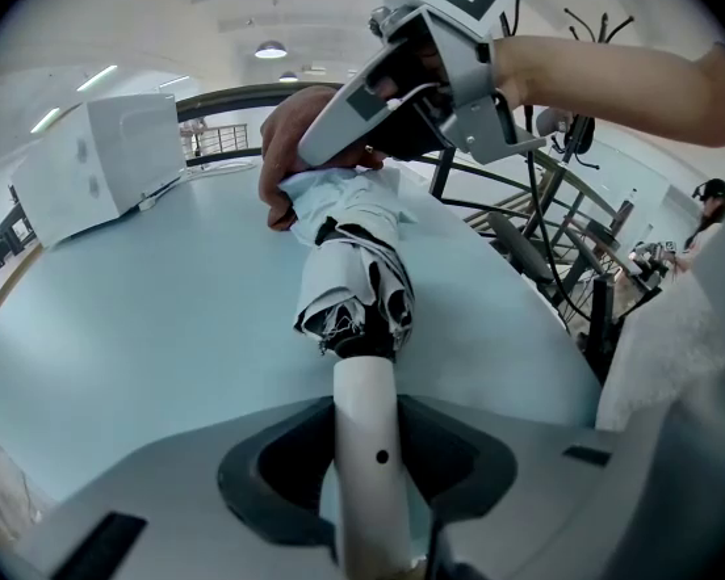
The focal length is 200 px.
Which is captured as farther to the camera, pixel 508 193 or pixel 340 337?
pixel 508 193

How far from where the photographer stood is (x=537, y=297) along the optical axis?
0.651 ft

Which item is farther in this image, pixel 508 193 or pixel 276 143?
pixel 508 193

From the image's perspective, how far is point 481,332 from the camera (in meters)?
0.153

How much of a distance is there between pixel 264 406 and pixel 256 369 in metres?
0.025

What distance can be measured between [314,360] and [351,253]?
7.2cm

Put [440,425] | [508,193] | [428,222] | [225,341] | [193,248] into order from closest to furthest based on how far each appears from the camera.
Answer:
[440,425], [225,341], [193,248], [428,222], [508,193]

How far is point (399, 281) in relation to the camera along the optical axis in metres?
0.104

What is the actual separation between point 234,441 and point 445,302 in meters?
0.192

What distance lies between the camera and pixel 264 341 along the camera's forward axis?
5.04 inches

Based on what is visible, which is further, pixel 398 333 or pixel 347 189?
pixel 347 189

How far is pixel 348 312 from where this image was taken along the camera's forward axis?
10.0 centimetres

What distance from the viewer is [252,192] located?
0.344 m

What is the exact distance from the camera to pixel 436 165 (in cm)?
76.7

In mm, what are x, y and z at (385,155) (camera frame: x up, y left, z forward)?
(122, -21, 161)

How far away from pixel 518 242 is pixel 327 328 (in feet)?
1.588

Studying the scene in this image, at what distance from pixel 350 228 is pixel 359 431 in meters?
0.107

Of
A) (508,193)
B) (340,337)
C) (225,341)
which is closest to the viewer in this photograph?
(340,337)

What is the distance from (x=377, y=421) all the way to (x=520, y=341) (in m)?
0.155

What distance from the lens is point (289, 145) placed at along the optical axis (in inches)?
5.21

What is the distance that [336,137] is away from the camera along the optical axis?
116 millimetres

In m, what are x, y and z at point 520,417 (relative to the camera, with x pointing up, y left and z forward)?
(-0.089, -0.111, 0.101)

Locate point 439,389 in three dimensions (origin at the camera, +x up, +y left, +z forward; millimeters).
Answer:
(-65, -51, 117)
